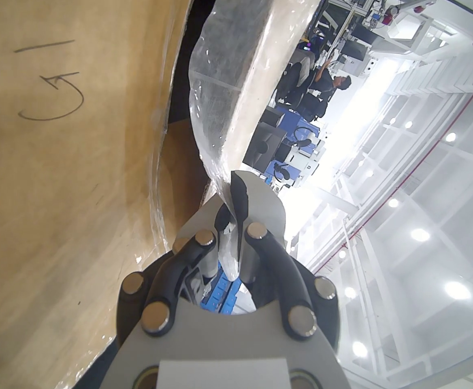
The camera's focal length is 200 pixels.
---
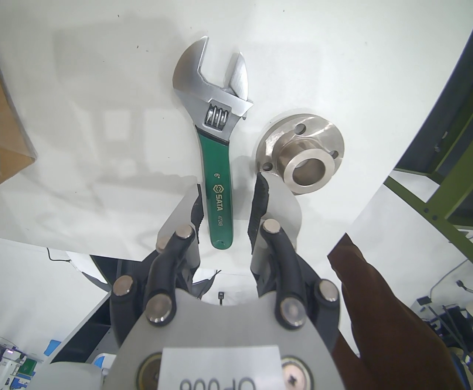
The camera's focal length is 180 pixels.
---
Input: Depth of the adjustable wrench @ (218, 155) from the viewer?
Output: 0.4ft
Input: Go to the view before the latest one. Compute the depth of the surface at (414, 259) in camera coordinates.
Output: 11.1ft
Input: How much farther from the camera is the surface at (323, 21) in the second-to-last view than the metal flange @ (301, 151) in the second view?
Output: 7.4ft
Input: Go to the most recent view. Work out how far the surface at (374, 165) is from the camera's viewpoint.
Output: 0.4ft
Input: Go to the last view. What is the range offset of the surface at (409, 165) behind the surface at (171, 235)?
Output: 1.9ft
